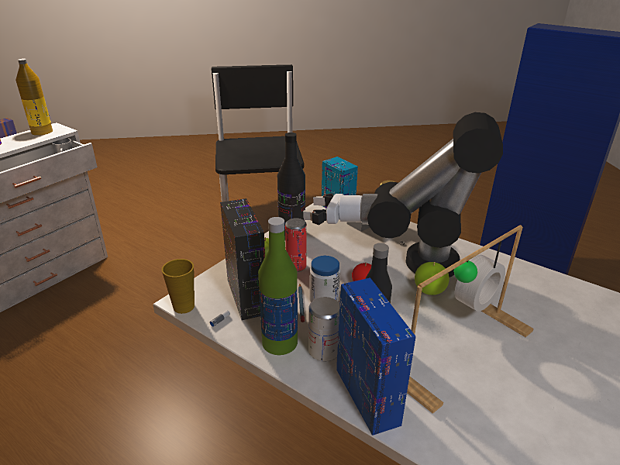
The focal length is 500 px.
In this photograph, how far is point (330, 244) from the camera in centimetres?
141.2

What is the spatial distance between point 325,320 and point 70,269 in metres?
1.883

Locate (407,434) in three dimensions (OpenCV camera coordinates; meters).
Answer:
(0.171, 0.356, 0.888)

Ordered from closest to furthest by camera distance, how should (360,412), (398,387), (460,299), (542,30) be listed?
1. (398,387)
2. (360,412)
3. (460,299)
4. (542,30)

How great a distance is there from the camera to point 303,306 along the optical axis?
1175 mm

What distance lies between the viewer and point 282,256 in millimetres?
947

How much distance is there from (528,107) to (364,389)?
1.682m

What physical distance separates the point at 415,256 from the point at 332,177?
0.370 meters

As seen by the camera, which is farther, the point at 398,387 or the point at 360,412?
the point at 360,412

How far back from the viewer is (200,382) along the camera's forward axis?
189.9 cm

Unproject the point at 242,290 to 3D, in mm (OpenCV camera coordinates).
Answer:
(-146, 126, 1096)

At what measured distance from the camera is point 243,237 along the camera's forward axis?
1.029 metres

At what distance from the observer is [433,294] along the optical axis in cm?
119.9

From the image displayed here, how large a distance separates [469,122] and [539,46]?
114.9 centimetres

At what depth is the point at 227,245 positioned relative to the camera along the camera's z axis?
3.784ft

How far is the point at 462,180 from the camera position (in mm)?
1152

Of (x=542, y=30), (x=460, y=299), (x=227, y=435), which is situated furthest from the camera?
(x=542, y=30)

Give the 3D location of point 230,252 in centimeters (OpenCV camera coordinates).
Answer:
(-17.7, 4.4, 112.2)

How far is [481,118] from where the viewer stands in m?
1.125

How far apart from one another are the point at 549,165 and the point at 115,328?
1.983m

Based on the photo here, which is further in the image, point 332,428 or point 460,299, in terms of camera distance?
point 332,428

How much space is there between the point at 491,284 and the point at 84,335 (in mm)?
1705

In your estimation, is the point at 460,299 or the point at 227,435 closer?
the point at 460,299
